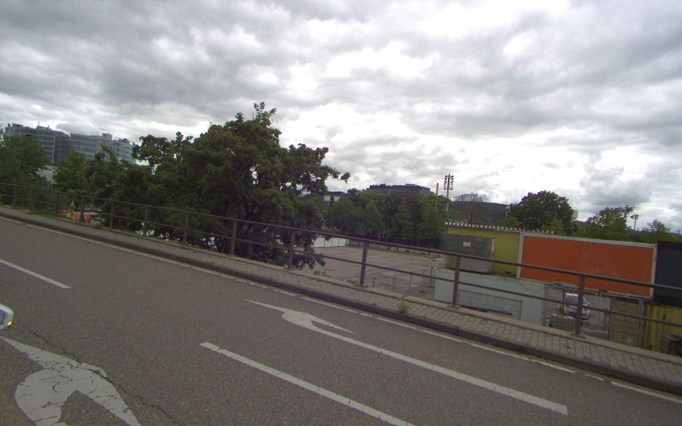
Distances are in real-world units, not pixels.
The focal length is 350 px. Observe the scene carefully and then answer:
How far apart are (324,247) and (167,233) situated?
58.9 m

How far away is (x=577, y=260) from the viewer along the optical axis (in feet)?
61.5

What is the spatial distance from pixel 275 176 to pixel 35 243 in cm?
660

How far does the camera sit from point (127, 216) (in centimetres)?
1304

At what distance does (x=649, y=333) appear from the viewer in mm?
17209

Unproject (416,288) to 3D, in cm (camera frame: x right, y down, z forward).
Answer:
(698, 598, 3308)

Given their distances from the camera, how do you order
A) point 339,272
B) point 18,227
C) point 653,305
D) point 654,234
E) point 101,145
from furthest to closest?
point 654,234, point 339,272, point 653,305, point 101,145, point 18,227

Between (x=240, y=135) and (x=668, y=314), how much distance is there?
21.1 meters

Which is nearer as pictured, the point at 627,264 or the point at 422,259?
the point at 627,264

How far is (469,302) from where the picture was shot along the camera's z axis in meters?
21.2

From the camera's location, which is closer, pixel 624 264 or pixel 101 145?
pixel 101 145

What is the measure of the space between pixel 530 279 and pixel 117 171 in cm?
2133

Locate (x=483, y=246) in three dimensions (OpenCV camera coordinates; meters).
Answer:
(8.45, 1.39, 20.95)

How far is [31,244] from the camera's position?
29.1 ft

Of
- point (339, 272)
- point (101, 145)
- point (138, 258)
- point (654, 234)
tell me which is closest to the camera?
point (138, 258)

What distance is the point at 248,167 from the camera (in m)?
12.3

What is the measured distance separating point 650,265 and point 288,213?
1811 cm

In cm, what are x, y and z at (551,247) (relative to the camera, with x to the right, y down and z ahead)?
(1152, 131, 1931)

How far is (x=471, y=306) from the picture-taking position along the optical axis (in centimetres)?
1989

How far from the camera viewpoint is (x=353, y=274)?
38085mm

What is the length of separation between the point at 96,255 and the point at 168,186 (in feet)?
18.1

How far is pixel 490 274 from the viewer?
20.7 m
